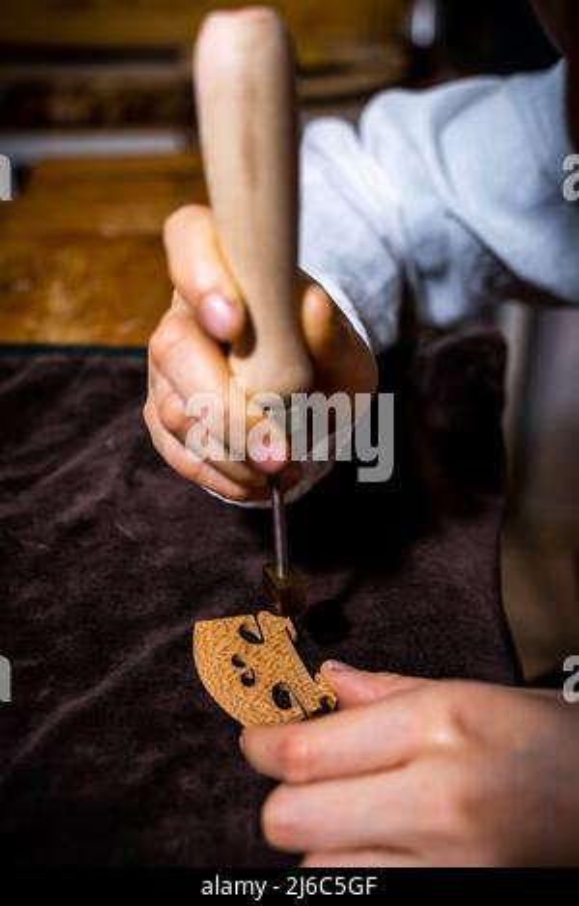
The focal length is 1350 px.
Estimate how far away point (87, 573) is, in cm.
43.3
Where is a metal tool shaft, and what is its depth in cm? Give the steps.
Pixel: (280, 527)
Endpoints: (275, 477), (284, 577)
Apparent size = sqrt((284 - 275)^2 + (577 - 477)^2) = 100 px
Real size: about 2.9 cm
Distance from the camera = focal length * real size / apparent size = 1350 * 2.9 / 100 = 39.1 cm
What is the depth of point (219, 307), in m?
0.358
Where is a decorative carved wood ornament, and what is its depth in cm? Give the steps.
Pixel: (257, 669)
Endpoints: (193, 627), (327, 712)
Apparent size = sqrt((327 - 193)^2 + (712 - 627)^2) = 159 px
Real size: about 4.6 cm
Distance from the camera = focal length * real size / apparent size = 1350 * 4.6 / 159 = 39.1 cm
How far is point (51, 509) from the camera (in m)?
0.466
